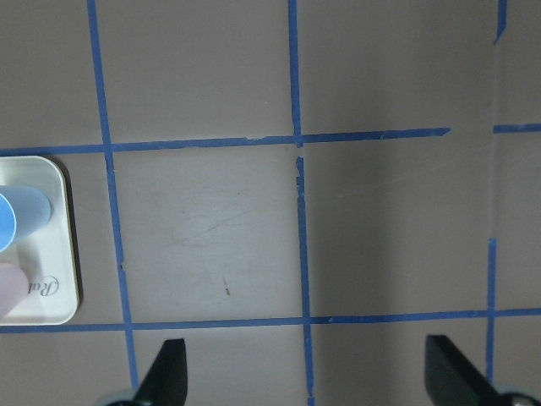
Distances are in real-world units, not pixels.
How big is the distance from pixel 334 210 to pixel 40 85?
1.306ft

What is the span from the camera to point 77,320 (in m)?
0.53

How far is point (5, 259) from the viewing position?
51.9 centimetres

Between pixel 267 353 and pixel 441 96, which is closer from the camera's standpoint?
pixel 441 96

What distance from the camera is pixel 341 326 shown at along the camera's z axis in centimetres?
52.3

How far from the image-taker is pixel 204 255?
51.3cm

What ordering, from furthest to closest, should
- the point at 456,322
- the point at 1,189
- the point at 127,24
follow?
1. the point at 456,322
2. the point at 127,24
3. the point at 1,189

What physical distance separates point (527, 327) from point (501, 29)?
14.92 inches

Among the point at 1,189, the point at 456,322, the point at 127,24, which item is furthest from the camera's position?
the point at 456,322

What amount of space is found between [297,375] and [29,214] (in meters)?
0.39

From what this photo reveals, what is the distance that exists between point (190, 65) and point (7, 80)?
9.11 inches

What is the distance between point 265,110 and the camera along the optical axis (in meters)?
0.48

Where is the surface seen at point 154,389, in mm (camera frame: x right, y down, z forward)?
(-34, 53, 112)

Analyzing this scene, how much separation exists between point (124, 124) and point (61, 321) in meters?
0.28

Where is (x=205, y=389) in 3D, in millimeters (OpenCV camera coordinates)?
(-93, 256, 543)

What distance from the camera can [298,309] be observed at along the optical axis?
52.0cm

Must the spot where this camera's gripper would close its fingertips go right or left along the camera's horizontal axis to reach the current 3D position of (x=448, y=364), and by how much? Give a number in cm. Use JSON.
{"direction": "right", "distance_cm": 4.3}

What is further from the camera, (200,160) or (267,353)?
(267,353)

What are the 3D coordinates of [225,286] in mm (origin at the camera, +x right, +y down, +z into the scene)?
(-63, 108, 519)

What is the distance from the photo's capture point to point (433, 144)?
0.48 metres

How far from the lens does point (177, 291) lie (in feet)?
1.71

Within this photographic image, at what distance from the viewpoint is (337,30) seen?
0.46 meters

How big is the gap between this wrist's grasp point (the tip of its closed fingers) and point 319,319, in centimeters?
37.7

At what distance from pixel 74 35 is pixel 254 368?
48.3 centimetres

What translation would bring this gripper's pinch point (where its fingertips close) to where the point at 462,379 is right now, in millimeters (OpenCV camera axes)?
(43, -6, -45)

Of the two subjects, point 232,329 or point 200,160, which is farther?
point 232,329

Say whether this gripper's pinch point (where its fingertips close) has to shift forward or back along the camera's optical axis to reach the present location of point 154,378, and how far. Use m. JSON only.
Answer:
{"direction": "back", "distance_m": 0.043}
